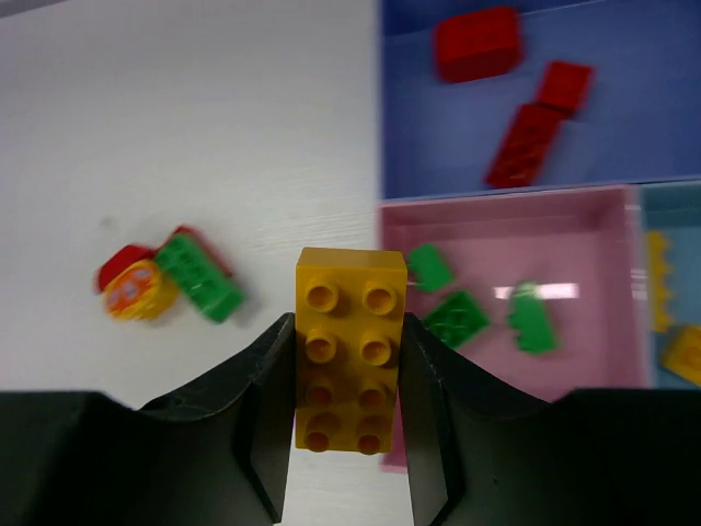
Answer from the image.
Check if the surface at 661,215 is closer to camera than the surface at 271,19. yes
depth from camera for the surface at 271,454
(in cm) 9.4 cm
Looking at this photo, what's the depth of the surface at 644,78 in cm? 30.3 cm
Which one is more distant from the lens: the surface at 491,215 or the surface at 371,220? the surface at 371,220
i need the depth for the surface at 436,239
(in cm) 33.3 cm
